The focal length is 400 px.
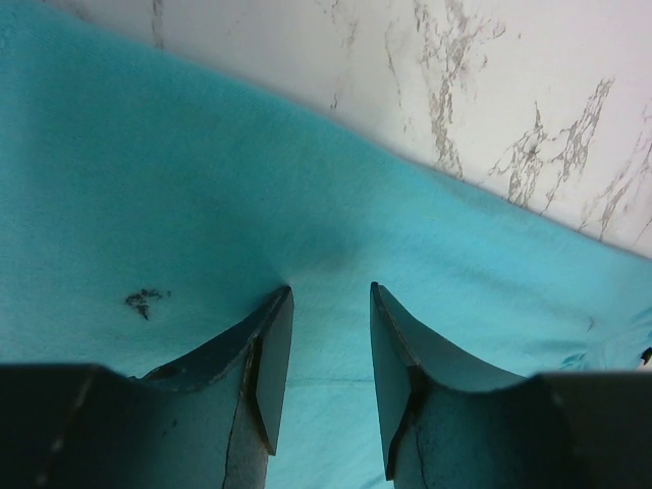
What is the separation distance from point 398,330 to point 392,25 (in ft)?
0.31

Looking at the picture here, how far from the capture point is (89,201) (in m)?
0.10

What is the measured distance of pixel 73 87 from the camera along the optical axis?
0.09 m

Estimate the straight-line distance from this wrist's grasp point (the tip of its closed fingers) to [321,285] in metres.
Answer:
0.008

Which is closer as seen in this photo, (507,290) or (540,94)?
(540,94)

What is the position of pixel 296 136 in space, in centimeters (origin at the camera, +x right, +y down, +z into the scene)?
(-1.1, -3.4, 12.2)

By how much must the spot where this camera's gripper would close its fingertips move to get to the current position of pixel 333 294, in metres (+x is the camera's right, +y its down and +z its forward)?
(0.002, 0.001, 0.013)

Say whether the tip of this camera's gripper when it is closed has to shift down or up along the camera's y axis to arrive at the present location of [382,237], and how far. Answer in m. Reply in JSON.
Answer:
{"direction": "up", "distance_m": 0.022}

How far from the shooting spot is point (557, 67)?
0.559 feet

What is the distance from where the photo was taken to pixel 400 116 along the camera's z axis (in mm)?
141

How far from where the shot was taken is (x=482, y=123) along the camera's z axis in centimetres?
16.3

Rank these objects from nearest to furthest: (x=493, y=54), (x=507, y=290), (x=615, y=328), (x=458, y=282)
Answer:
(x=493, y=54) < (x=458, y=282) < (x=507, y=290) < (x=615, y=328)

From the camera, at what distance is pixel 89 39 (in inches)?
3.45

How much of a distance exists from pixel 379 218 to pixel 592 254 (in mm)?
193

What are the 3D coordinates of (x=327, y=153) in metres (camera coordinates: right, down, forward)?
(-0.001, -0.030, 0.131)

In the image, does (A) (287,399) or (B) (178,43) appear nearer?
(B) (178,43)

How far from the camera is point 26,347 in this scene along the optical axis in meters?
0.11

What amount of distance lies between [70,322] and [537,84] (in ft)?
0.64

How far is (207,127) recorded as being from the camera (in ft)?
0.35

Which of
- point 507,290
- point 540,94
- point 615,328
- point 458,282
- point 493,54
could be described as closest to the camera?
point 493,54

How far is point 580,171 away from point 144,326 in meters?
0.23

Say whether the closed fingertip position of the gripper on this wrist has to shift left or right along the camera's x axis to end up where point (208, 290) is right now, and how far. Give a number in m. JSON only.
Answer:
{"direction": "left", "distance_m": 0.039}

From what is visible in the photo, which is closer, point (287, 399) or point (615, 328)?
point (287, 399)

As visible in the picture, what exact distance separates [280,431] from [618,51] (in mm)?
240

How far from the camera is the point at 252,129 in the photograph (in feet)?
0.38

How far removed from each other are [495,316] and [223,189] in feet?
0.62

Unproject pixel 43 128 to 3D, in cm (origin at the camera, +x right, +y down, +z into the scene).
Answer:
(-6.6, -2.7, 9.0)
